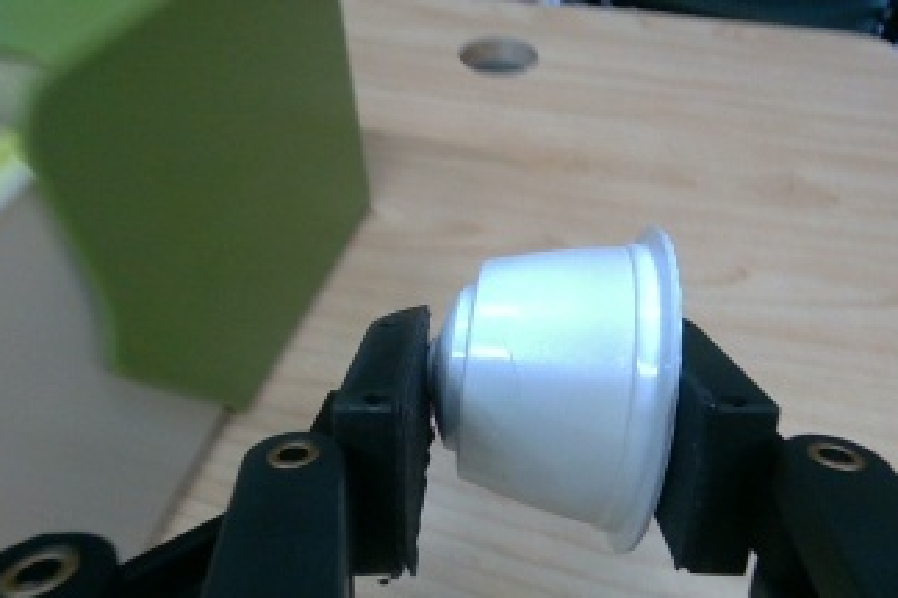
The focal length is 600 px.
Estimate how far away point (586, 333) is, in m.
0.083
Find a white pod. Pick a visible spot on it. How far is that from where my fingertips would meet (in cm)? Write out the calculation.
Where the fingertips would meet: pixel (514, 378), depth ≈ 11.2 cm
White pod: pixel (555, 352), depth ≈ 8.3 cm
Ahead = object depth - fingertip depth = 8.3 - 11.2 = -2.9 cm
Right of the fingertips ≈ 0.3 cm
Down from the fingertips ≈ -0.6 cm
Total distance = √(ahead² + right² + down²) = √((-2.9)² + 0.3² + (-0.6)²) = 3.0 cm
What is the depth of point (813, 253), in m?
0.265
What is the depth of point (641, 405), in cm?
7.9
